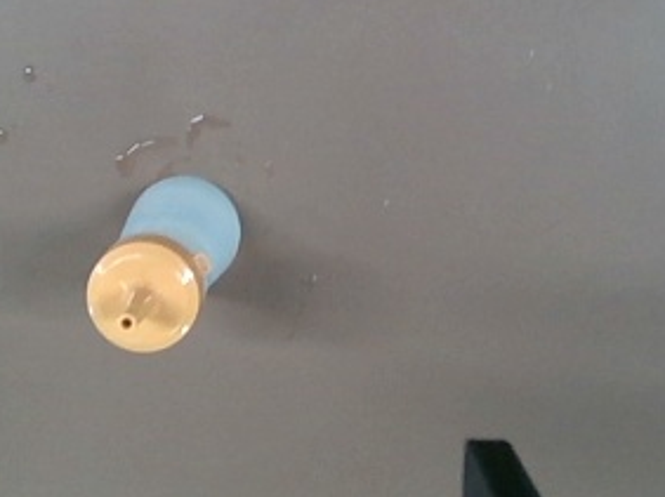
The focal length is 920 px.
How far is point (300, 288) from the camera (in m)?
0.584
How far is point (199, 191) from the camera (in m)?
0.552
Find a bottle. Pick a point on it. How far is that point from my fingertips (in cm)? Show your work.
Where the fingertips would meet: pixel (202, 458), depth ≈ 16.4 cm
Bottle: pixel (128, 293), depth ≈ 42.2 cm
Forward = object depth - fingertip depth = 42.2 - 16.4 = 25.8 cm
Right of the fingertips ≈ -5.1 cm
Down from the fingertips ≈ 1.7 cm
Total distance = √(forward² + right² + down²) = √(25.8² + (-5.1)² + 1.7²) = 26.4 cm
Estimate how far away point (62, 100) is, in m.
0.579
